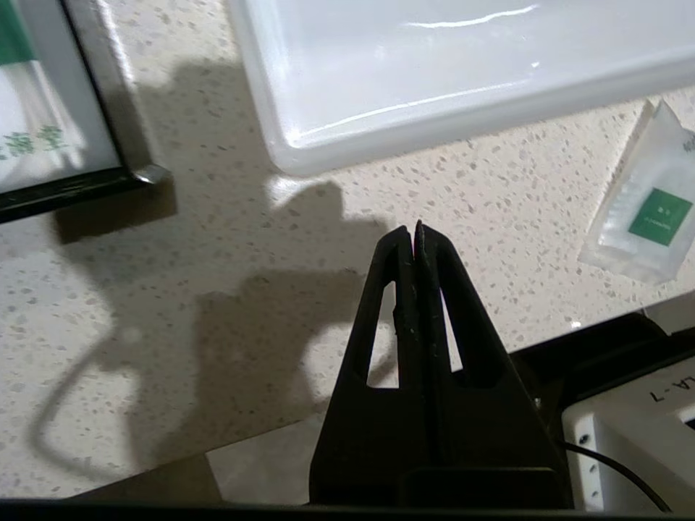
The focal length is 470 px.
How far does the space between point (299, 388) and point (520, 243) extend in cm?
14.7

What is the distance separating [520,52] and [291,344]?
0.19 metres

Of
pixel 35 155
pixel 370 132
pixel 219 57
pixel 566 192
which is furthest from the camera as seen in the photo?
pixel 566 192

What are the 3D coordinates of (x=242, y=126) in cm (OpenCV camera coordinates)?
(-4.8, -6.2, 22.2)

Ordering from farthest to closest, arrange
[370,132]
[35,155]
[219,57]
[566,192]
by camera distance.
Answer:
[566,192] → [370,132] → [219,57] → [35,155]

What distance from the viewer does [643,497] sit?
362mm

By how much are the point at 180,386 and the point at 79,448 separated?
2.32 inches

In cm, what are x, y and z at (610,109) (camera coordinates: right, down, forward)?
(14.6, -8.4, 25.3)

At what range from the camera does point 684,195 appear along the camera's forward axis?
0.26m

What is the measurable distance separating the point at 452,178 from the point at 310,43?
0.313ft

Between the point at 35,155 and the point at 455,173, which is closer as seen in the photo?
the point at 35,155

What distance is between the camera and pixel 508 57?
9.37 inches

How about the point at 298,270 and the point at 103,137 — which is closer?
the point at 103,137

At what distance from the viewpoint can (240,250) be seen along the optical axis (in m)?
0.23

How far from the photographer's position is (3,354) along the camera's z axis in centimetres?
22.6

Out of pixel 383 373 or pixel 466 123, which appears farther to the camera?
pixel 383 373

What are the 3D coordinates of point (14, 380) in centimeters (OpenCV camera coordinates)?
(-15.7, 5.7, 23.0)

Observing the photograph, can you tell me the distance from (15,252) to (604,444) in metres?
0.44

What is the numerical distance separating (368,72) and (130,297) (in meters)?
0.16

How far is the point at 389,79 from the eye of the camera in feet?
0.75

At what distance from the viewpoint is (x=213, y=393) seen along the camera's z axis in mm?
249

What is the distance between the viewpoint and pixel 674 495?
0.32 m

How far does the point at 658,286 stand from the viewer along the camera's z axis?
0.29m
